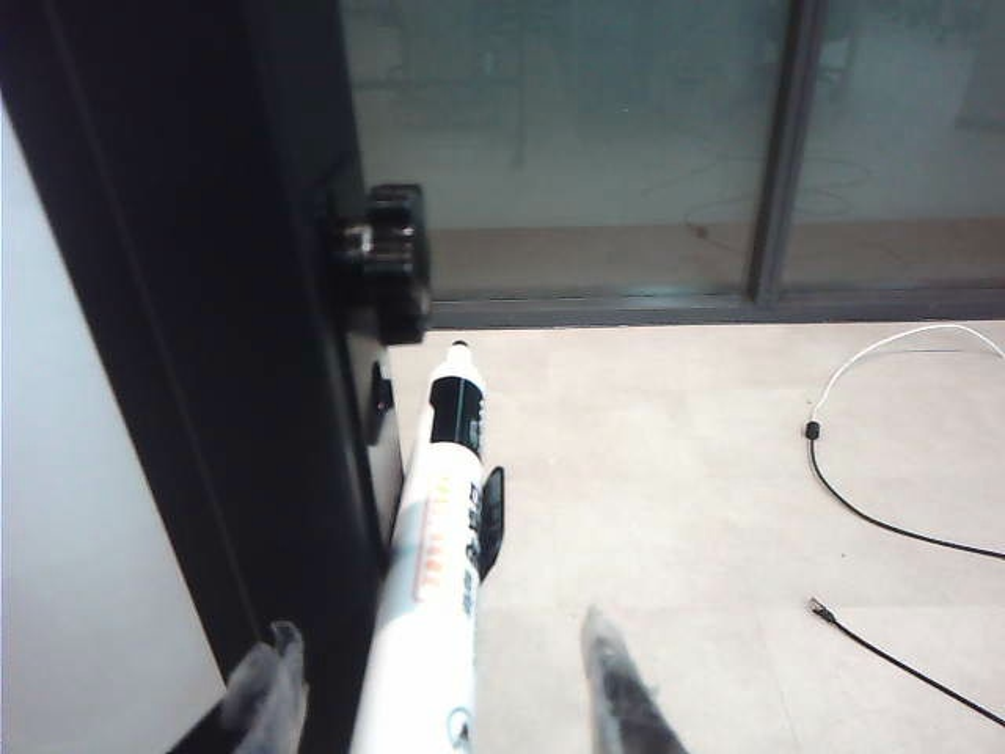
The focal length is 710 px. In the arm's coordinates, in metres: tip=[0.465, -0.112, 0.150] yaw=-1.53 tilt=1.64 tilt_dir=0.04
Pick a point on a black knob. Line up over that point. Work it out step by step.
Black knob: at (382, 261)
Where the gripper would land: (445, 654)
Offset right in the picture ~ -0.007 m
Offset up in the picture ~ 0.020 m
Picture right, in the arm's axes = (cos(yaw), sin(yaw)) = (cos(-1.53), sin(-1.53)) = (0.041, -0.999)
Picture up, in the arm's axes = (-sin(yaw), cos(yaw)) = (0.999, 0.041)
Move = offset right * picture right + offset up * picture up = -0.007 * (0.041, -0.999) + 0.020 * (0.999, 0.041) = (0.020, 0.008) m
Target = tip + move = (0.465, -0.112) + (0.020, 0.008) = (0.485, -0.104) m
Length of the move = sqrt(0.020**2 + 0.008**2) = 0.022 m
Already lined up (within 0.02 m)? 0.022 >= 0.02, so no
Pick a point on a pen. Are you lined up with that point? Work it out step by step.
Pen: at (435, 533)
Where the gripper would land: (445, 654)
Offset right in the picture ~ -0.004 m
Offset up in the picture ~ 0.023 m
Picture right, in the arm's axes = (cos(yaw), sin(yaw)) = (cos(-1.53), sin(-1.53)) = (0.041, -0.999)
Picture up, in the arm's axes = (-sin(yaw), cos(yaw)) = (0.999, 0.041)
Move = offset right * picture right + offset up * picture up = -0.004 * (0.041, -0.999) + 0.023 * (0.999, 0.041) = (0.023, 0.005) m
Target = tip + move = (0.465, -0.112) + (0.023, 0.005) = (0.488, -0.107) m
Length of the move = sqrt(0.023**2 + 0.005**2) = 0.024 m
Lined up (within 0.02 m)? 0.024 >= 0.02, so no
